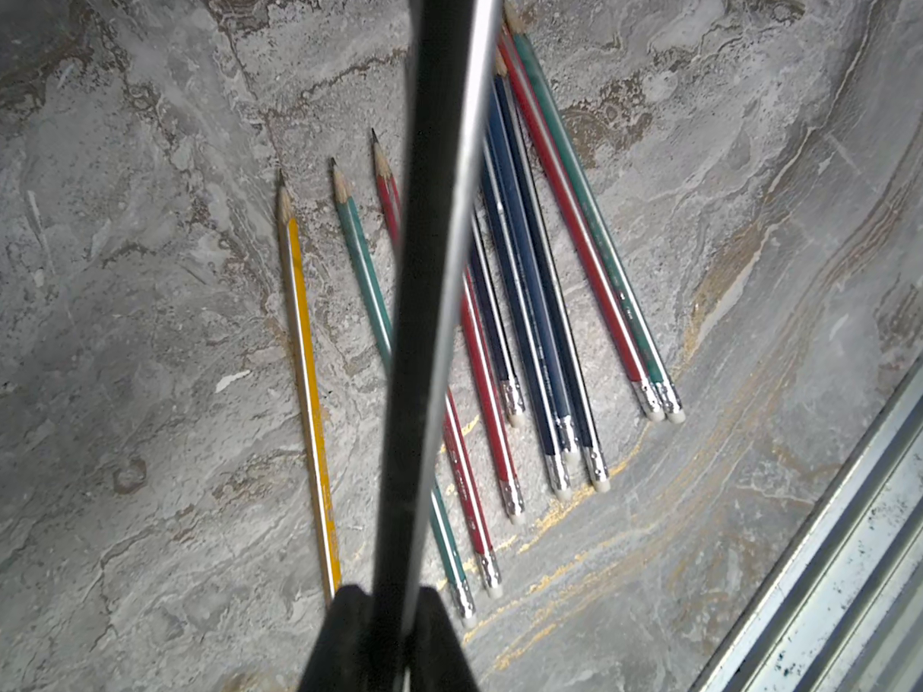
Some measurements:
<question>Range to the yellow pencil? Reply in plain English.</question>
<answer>Around 7.9 in.</answer>
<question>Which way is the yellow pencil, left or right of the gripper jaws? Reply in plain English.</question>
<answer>Left.</answer>
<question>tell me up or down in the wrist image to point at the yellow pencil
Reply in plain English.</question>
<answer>Direction: up.</answer>
